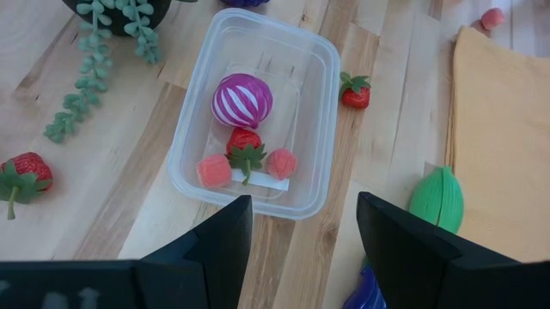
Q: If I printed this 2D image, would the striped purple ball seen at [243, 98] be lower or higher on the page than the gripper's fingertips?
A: Higher.
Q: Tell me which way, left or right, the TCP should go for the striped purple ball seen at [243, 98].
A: Left.
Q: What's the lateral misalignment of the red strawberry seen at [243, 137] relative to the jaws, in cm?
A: Left 4.0 cm.
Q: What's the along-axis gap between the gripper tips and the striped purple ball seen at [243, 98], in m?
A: 0.131 m.
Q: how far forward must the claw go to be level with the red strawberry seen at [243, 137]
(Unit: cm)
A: 13.3 cm.
